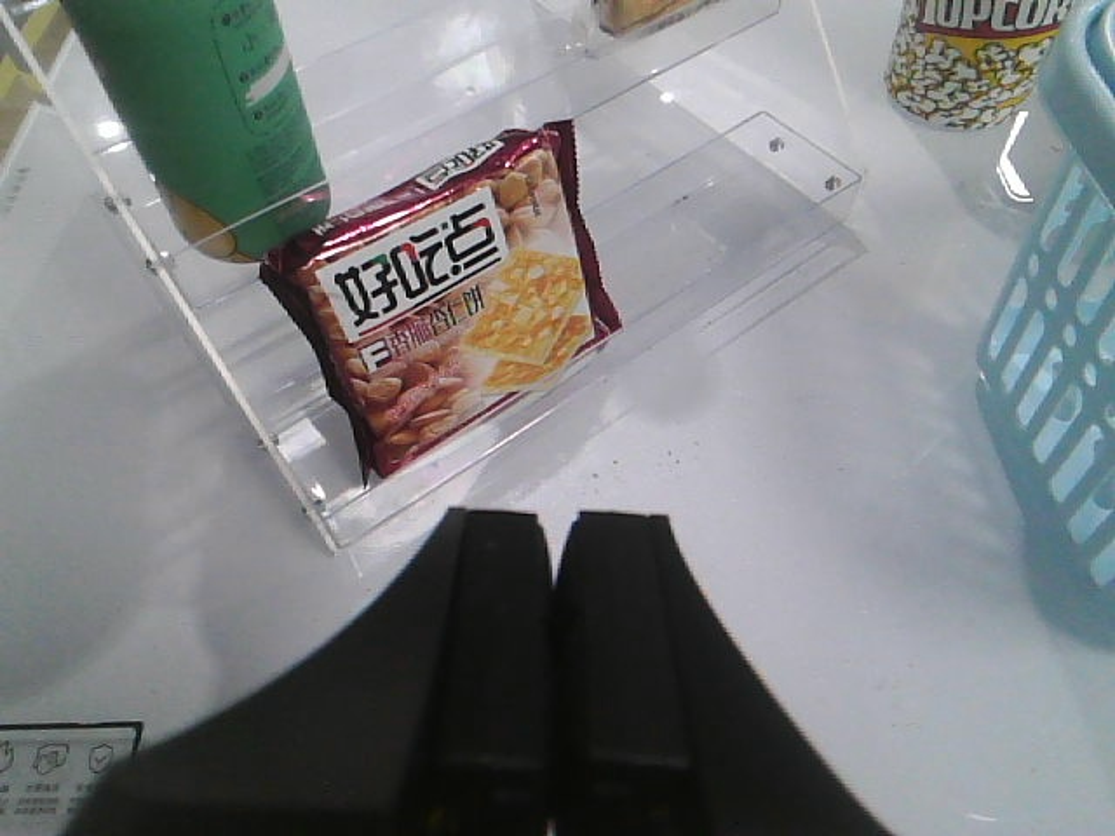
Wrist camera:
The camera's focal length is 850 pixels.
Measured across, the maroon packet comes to 14 cm.
